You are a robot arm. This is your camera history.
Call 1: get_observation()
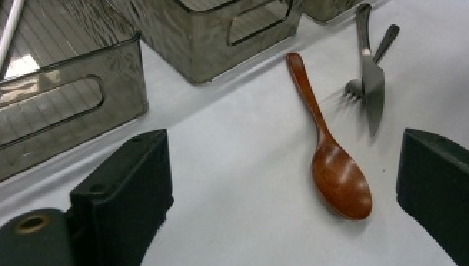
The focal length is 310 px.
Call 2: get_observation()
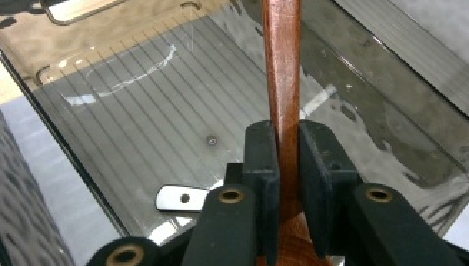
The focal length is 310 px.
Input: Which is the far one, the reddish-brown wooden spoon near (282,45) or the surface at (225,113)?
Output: the surface at (225,113)
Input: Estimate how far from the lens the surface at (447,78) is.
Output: 28.3 centimeters
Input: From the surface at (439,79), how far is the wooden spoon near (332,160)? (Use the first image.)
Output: 20.3 centimeters
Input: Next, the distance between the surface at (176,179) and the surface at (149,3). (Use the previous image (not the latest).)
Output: 15.1 centimeters
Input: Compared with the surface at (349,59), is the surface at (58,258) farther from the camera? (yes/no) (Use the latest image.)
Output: no
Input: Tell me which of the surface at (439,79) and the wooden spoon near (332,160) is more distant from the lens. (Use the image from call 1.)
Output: the surface at (439,79)
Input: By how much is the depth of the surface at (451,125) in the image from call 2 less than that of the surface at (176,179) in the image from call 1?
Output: 4.9 centimeters
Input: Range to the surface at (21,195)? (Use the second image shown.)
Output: 17.4 centimeters
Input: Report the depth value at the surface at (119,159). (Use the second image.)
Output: 22.2 centimeters
